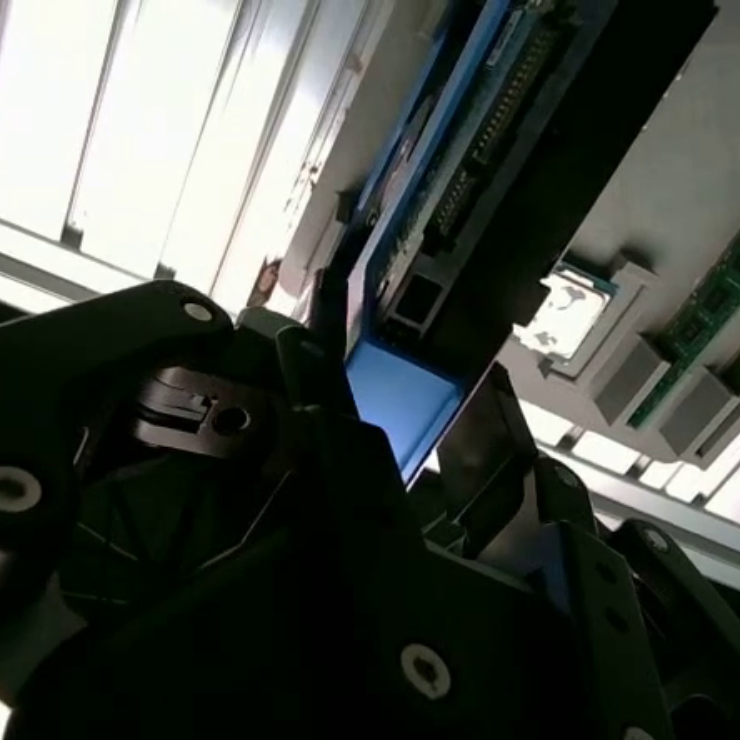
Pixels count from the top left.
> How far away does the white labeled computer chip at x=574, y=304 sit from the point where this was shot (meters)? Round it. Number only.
0.26
